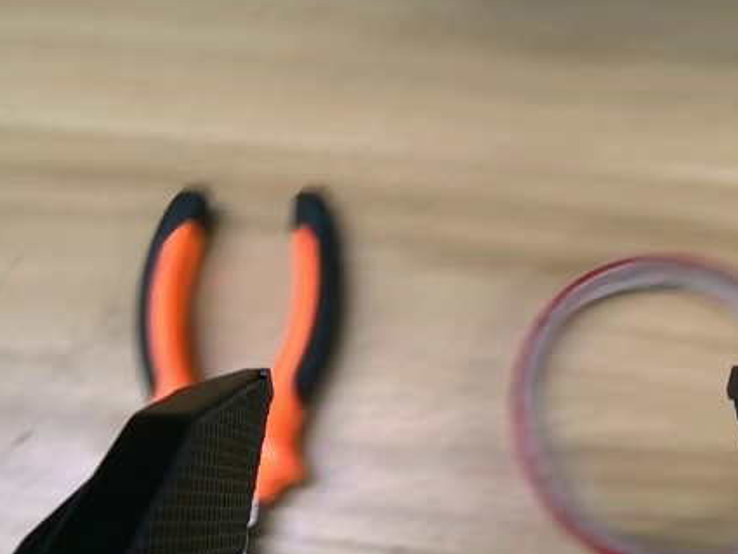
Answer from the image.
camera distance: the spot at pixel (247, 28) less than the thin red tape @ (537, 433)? no
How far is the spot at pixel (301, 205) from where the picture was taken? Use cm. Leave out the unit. 21.2
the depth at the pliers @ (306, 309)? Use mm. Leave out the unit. 195
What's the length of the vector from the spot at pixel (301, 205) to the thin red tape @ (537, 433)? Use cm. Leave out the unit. 9.7
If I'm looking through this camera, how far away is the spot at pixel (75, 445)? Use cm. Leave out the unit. 19.6
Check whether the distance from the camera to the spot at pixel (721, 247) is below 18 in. yes
